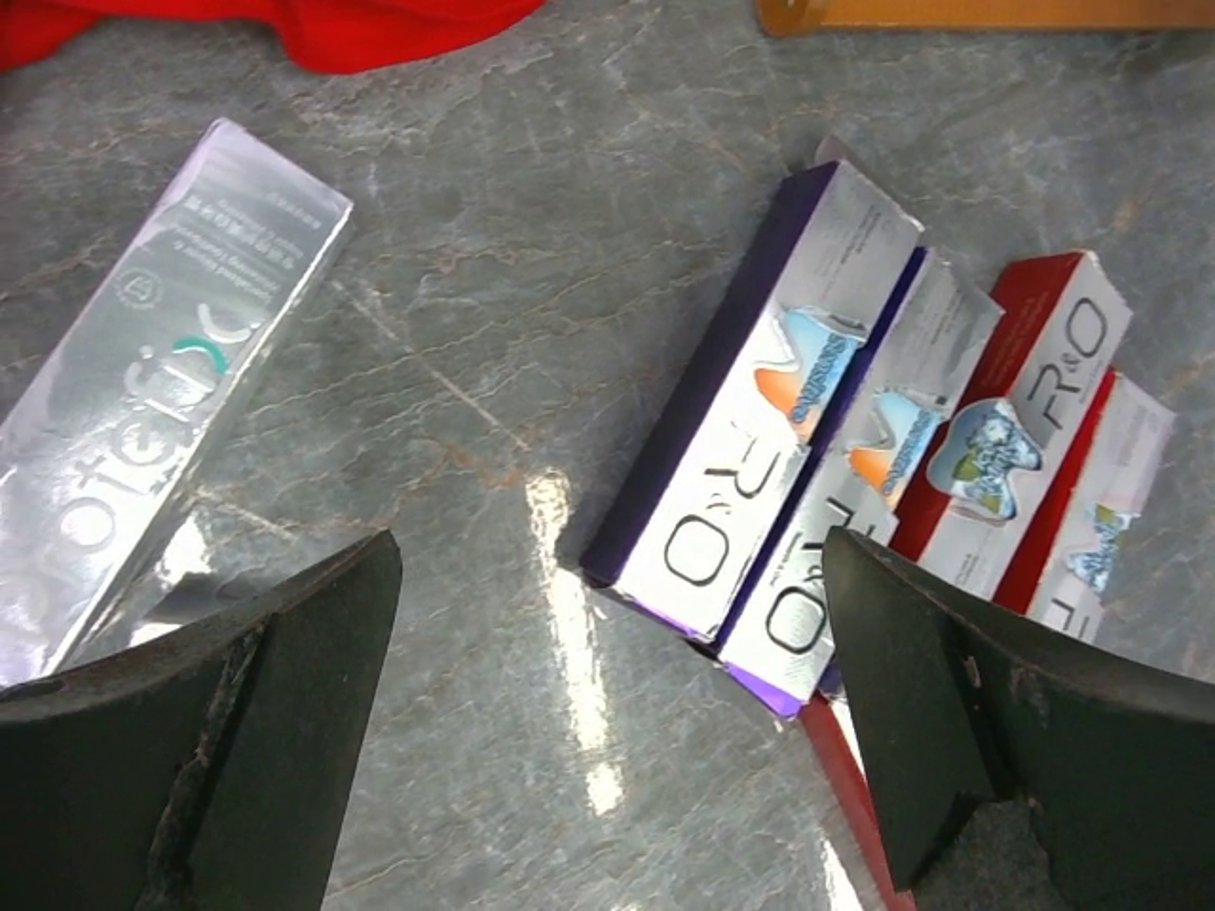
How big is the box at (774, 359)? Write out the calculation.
True size: about 18.6 cm
Edges: (642, 608), (869, 183)
Size in pixels = sqrt((869 - 642)^2 + (608 - 183)^2) = 482 px
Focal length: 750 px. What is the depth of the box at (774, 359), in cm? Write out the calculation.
Depth = focal length * true size / size in pixels = 750 * 18.6 / 482 = 28.9 cm
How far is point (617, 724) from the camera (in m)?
0.31
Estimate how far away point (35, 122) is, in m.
0.23
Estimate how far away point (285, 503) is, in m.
0.26
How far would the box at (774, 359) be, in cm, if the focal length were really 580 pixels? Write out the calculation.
Depth = focal length * true size / size in pixels = 580 * 18.6 / 482 = 22.4 cm
